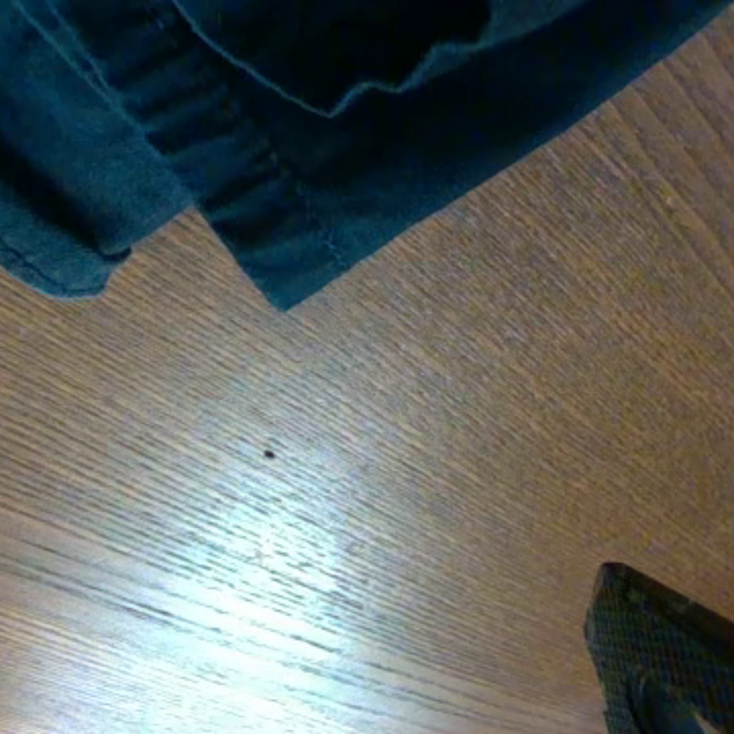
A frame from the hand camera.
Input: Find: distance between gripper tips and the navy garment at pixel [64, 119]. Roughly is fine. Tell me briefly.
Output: I estimate 73mm.
